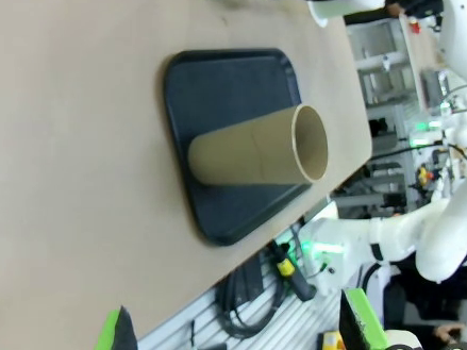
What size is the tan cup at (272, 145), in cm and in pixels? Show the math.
True size ≈ 16.8 cm
Endpoints: (189, 149), (327, 143)
Size in the image = √((327 - 189)² + (149 - 143)²) = 138 px
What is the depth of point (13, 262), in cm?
30.6
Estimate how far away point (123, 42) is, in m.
0.429
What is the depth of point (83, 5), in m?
0.389
